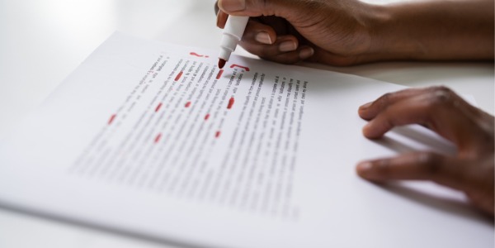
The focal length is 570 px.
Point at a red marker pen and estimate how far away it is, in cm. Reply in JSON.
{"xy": [231, 37], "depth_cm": 44.1}
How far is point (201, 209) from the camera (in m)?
0.312
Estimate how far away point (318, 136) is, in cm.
37.5
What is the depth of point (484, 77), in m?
0.473
